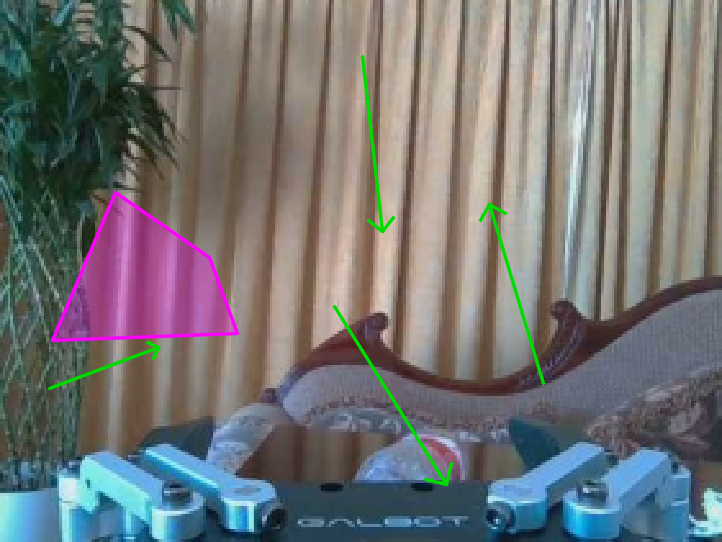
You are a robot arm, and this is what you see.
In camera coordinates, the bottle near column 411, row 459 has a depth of 0.46m.
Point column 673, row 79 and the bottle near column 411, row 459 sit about 2.44m from each other.
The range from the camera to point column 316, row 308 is 2.46m.
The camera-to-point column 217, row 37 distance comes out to 2.46m.
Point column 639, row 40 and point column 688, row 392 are 1.47m apart.
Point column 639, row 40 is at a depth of 2.43m.
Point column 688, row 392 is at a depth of 1.61m.
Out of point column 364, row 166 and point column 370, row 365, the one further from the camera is point column 364, row 166.
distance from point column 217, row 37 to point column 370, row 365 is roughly 1.48m
